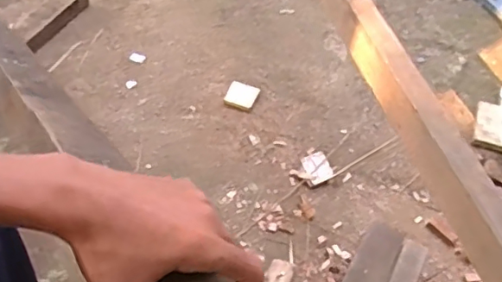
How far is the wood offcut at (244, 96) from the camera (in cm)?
114.8
